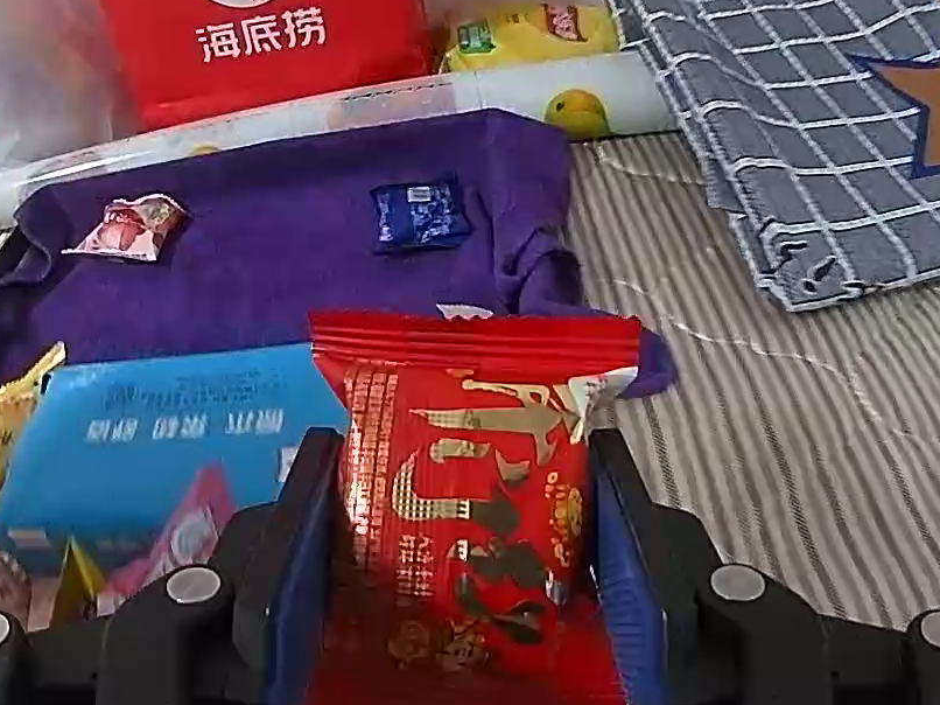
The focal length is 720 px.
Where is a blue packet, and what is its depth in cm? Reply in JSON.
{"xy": [418, 216], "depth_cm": 38.9}
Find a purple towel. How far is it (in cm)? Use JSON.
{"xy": [275, 242], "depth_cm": 41.6}
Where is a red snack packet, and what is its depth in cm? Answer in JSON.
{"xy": [463, 621], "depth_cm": 9.5}
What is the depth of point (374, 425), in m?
0.109
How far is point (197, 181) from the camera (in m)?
0.454
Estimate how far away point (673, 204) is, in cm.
41.0
